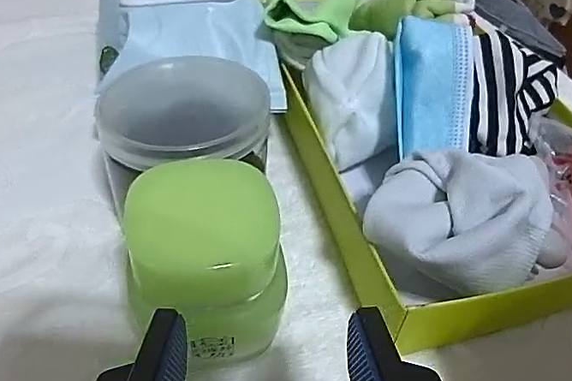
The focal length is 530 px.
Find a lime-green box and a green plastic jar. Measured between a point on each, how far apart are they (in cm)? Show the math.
Lime-green box: pixel (447, 321), depth ≈ 17.3 cm
Green plastic jar: pixel (200, 224), depth ≈ 15.4 cm
Offset in the image plane ≈ 9.0 cm
Depth offset = 17.3 − 15.4 = 1.9 cm
Total distance = √(offset in the image plane² + depth offset²) = √(9.0² + 1.9²) = 9.2 cm
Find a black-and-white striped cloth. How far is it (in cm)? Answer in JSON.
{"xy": [514, 81], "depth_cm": 23.5}
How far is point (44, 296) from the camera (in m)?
0.200
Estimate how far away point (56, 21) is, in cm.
39.2
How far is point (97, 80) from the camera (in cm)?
32.4
